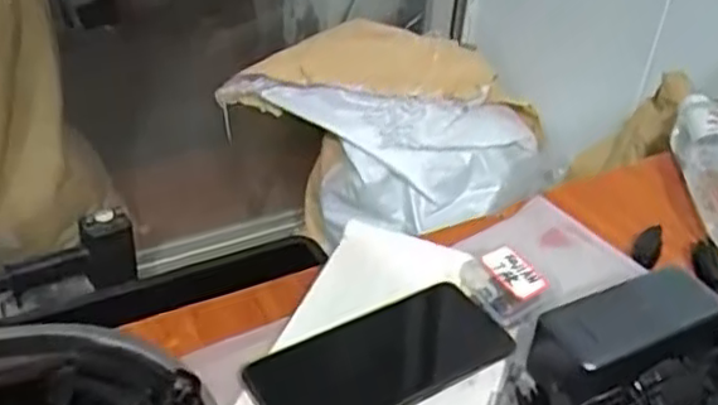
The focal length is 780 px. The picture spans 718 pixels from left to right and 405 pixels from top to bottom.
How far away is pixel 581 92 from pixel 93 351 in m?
1.134

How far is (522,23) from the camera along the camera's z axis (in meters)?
1.319

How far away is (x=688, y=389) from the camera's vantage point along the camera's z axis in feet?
1.557

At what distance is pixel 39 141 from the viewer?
1.301 m

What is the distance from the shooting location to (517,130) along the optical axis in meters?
1.190

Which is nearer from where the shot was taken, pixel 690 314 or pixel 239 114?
pixel 690 314

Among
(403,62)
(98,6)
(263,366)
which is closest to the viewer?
(263,366)

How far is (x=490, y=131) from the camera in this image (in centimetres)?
118.4

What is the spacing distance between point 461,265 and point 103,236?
746 mm

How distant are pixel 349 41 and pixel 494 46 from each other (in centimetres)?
33.7

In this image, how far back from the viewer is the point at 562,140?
145.7 centimetres

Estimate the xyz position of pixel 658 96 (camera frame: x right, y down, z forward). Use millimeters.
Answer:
(338, -120, 866)

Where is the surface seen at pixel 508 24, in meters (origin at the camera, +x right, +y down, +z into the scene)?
(0.257, -0.305, 1.329)

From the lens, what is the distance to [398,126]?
1.159m

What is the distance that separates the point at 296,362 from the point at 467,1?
3.070ft

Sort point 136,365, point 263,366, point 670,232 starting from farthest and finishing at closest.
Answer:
point 670,232
point 263,366
point 136,365

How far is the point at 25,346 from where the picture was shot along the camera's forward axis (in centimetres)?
44.0

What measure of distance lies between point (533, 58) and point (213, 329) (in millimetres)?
969

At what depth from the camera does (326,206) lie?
1.262m

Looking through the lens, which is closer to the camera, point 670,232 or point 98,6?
point 670,232

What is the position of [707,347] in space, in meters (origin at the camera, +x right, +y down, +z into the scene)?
(0.235, 0.098, 0.515)

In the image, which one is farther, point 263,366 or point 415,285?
point 415,285

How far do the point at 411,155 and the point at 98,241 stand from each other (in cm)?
47.7
